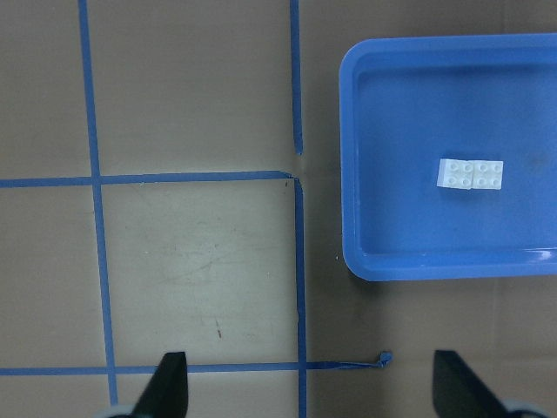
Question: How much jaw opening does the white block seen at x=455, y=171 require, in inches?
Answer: 1.5 inches

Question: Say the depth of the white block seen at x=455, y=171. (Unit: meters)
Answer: 0.461 meters

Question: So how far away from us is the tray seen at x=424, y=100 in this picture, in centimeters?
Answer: 46.8 centimeters

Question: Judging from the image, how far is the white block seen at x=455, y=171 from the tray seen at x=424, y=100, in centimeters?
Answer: 9.0 centimeters

